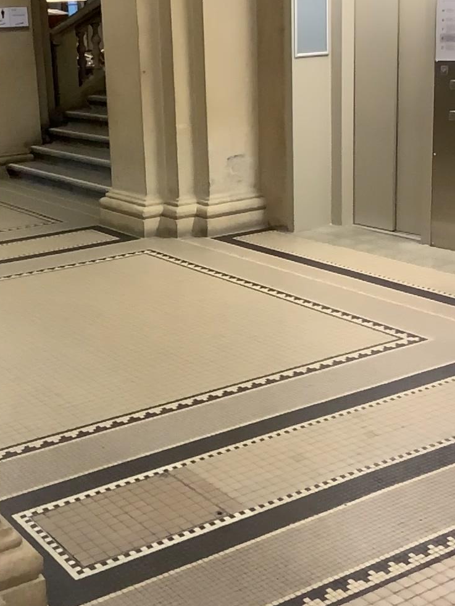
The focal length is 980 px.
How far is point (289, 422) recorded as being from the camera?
4.01 meters

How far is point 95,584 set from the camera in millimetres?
2868

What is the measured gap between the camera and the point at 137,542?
3.11m

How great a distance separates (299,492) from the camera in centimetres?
343

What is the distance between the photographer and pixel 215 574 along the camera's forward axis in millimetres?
2934

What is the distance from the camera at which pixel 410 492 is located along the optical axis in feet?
11.2

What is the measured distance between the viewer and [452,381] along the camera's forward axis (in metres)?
4.37

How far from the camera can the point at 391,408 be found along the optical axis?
13.4 ft
